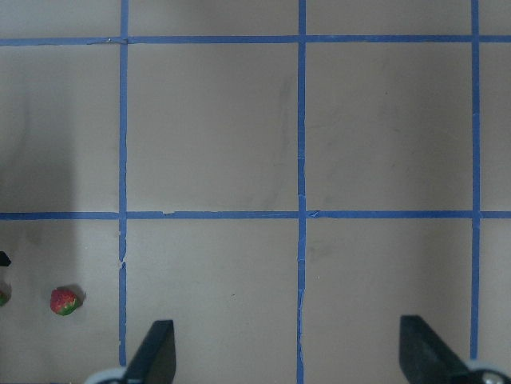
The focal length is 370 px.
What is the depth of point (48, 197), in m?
0.503
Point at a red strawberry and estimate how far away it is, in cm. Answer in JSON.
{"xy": [65, 302], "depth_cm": 48.5}
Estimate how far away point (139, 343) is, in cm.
50.5
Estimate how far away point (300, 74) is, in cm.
50.0
